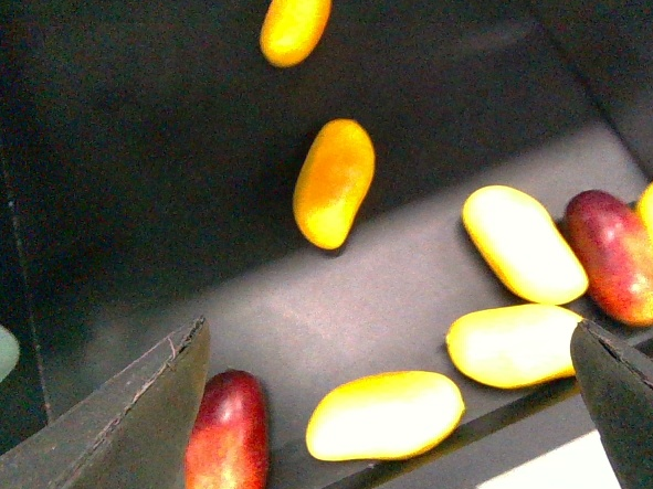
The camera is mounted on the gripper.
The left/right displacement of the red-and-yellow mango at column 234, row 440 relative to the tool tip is 8.5cm left.
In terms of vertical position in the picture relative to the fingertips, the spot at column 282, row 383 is further down.
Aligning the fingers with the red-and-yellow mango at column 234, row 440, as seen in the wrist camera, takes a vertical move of 18.8cm down.
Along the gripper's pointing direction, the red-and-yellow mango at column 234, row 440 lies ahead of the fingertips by 10.2cm.
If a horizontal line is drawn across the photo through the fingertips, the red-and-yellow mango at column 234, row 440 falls below it.
